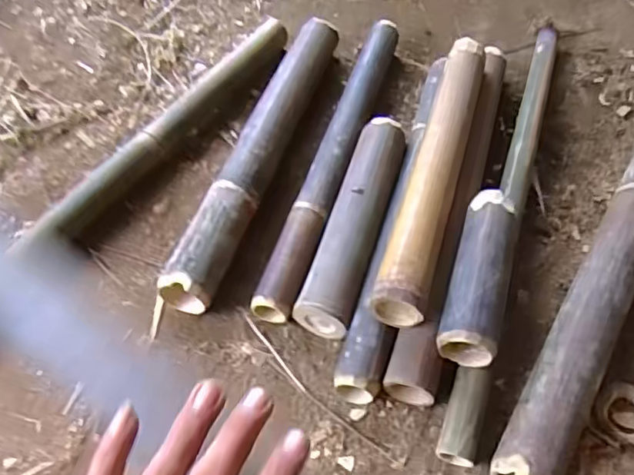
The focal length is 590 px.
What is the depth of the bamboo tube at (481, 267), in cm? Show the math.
Edges: (498, 188), (464, 367)
True span ≈ 20.5 cm
Span in the image = √((498 - 464)² + (367 - 188)²) = 182 px
Distance = focal length × true span / span in the image = 590 × 20.5 / 182 = 66.5 cm
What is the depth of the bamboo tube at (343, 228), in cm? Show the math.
Edges: (392, 120), (314, 334)
True span ≈ 29.4 cm
Span in the image = √((392 - 314)² + (334 - 120)²) = 228 px
Distance = focal length × true span / span in the image = 590 × 29.4 / 228 = 76.1 cm
